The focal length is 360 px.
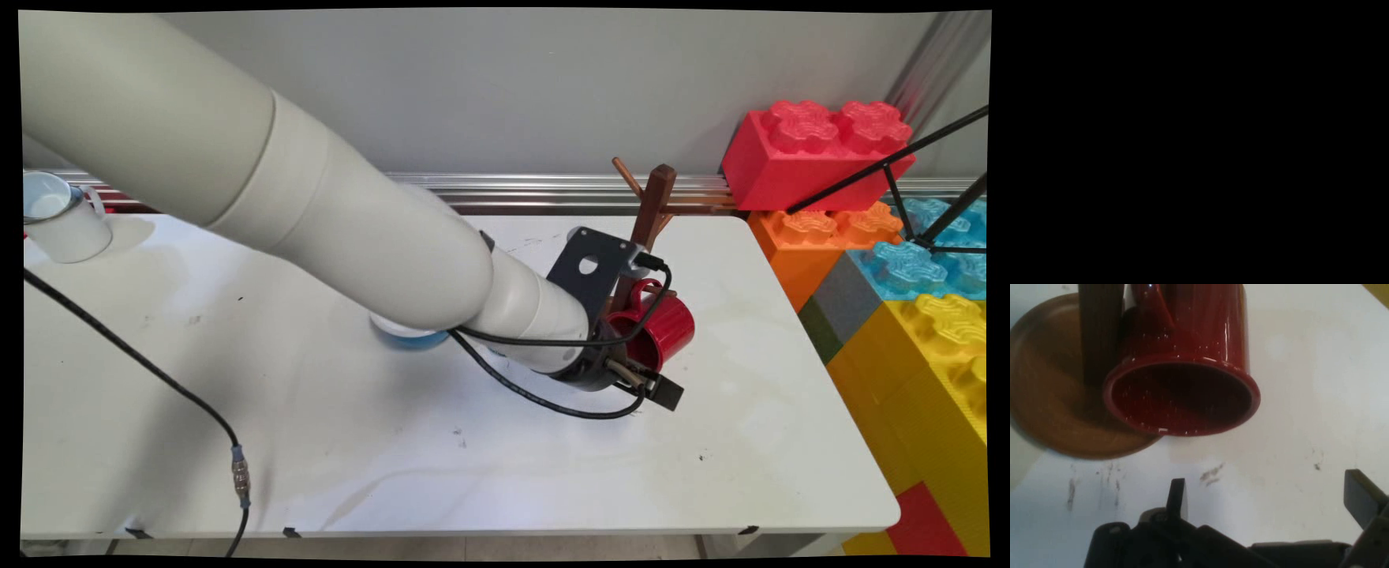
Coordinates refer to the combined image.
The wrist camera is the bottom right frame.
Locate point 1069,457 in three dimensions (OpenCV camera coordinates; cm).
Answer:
(-9.7, 2.4, 26.6)

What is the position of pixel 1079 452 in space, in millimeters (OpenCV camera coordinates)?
(-89, 20, 264)

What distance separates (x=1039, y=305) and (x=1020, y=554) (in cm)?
19.1

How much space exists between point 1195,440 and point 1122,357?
0.11 meters

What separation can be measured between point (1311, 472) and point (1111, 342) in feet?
0.66

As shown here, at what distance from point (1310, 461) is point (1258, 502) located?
65mm

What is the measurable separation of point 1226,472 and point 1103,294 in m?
0.17

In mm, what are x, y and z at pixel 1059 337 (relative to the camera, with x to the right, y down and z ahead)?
(-113, -71, 291)

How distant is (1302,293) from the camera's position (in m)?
0.40

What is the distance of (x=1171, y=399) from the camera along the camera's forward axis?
0.890 ft

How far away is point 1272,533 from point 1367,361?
21.8 centimetres

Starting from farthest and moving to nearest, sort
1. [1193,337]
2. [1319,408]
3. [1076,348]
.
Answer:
[1319,408]
[1076,348]
[1193,337]

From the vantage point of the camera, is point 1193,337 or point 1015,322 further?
point 1015,322

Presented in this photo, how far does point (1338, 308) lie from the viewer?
40.2 centimetres

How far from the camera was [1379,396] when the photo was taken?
0.37 metres

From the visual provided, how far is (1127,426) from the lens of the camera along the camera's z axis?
281 millimetres

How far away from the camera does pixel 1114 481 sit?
269 millimetres

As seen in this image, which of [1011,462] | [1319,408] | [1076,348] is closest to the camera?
[1011,462]

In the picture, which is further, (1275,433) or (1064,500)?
(1275,433)

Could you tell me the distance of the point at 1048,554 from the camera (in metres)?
0.24

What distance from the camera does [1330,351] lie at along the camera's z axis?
1.230 feet

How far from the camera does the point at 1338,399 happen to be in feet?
1.17

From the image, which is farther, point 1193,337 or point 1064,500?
point 1064,500
